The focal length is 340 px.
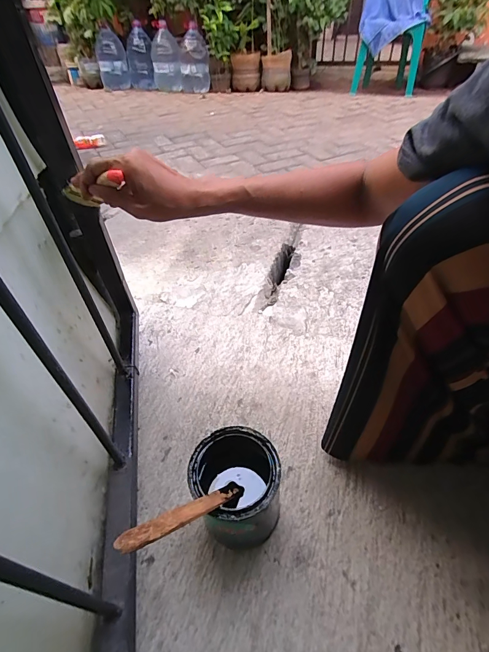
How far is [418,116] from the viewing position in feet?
7.53

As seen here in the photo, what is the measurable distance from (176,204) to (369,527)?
0.48 metres

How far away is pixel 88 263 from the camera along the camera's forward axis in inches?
22.72

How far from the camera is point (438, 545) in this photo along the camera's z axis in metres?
0.44

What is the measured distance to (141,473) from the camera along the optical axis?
52.2 cm

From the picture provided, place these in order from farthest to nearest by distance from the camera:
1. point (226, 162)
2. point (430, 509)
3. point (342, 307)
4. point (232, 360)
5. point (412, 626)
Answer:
point (226, 162), point (342, 307), point (232, 360), point (430, 509), point (412, 626)

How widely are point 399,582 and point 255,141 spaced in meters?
2.10

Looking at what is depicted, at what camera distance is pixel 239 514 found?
1.168ft

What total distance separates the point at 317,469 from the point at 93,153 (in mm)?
2099

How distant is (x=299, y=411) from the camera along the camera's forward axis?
58.3 cm

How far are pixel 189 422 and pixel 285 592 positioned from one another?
26.9 cm

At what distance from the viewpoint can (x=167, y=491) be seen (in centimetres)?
50.2

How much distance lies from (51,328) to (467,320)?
0.45m

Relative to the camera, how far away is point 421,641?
375 mm

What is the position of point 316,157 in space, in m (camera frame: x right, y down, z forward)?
(0.374, -0.880, 1.792)

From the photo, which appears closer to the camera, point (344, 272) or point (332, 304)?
point (332, 304)

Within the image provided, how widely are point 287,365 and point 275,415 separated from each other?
11.0 cm

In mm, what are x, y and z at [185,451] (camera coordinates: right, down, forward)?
(-93, 199, 543)

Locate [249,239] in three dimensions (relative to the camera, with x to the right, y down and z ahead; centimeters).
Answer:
(1.5, -24.5, 97.3)

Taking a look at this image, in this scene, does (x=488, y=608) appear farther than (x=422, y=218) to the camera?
Yes

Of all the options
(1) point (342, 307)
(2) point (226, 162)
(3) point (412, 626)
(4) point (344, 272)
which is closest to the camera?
(3) point (412, 626)

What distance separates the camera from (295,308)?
77.7 cm

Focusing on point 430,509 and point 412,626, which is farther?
point 430,509
